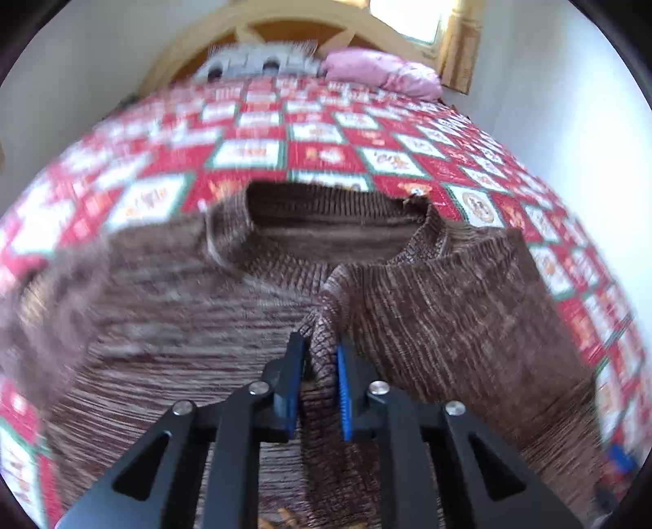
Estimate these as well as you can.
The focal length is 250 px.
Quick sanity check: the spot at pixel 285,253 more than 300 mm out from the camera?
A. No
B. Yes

A

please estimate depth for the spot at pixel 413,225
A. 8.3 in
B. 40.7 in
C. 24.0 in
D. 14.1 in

A

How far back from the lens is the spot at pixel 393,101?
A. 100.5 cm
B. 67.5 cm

B

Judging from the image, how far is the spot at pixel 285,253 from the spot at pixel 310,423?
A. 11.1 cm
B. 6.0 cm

A

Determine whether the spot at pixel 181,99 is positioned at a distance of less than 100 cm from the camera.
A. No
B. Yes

B

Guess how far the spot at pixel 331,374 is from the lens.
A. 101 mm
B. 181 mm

A

